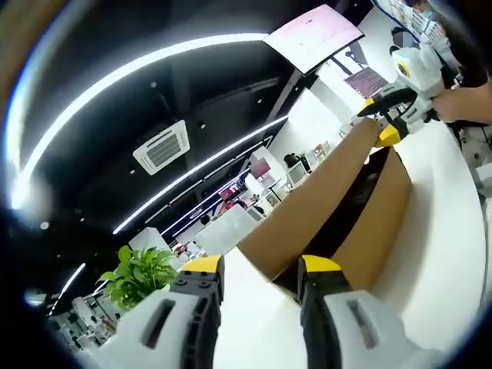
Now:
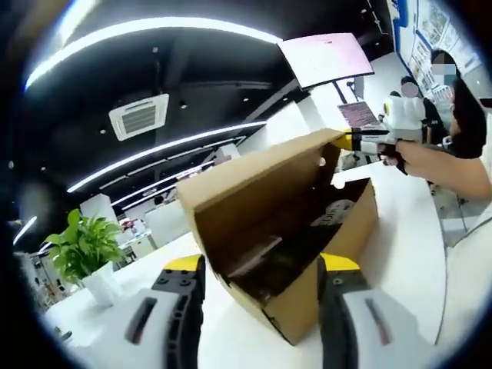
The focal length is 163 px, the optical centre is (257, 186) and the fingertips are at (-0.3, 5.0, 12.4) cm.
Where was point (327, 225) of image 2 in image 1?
[359, 204]
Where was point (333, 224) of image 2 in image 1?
[363, 201]
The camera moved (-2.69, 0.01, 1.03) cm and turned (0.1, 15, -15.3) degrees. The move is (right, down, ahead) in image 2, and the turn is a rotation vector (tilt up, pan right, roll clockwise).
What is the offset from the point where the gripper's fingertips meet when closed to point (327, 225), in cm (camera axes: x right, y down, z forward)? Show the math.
Match in image 1: (359, 204)
Lens distortion: too large to triangulate
Estimated depth ≈ 24.5 cm
Right of the camera ≈ 11.6 cm
Down from the camera ≈ 6.4 cm
From the fingertips = (right, down, depth) − fingertips = (11.6, 6.4, 24.5) − (-0.3, 5.0, 12.4) = (11.9, 1.4, 12.1) cm
Between the fingers? no
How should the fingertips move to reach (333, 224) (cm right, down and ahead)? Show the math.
Match in image 1: (363, 201)
Lens distortion: too large to triangulate
Estimated depth ≈ 23.8 cm
Right of the camera ≈ 12.3 cm
Down from the camera ≈ 6.0 cm
From the fingertips = (right, down, depth) − fingertips = (12.3, 6.0, 23.8) − (-0.3, 5.0, 12.4) = (12.6, 1.0, 11.4) cm
Between the fingers? no
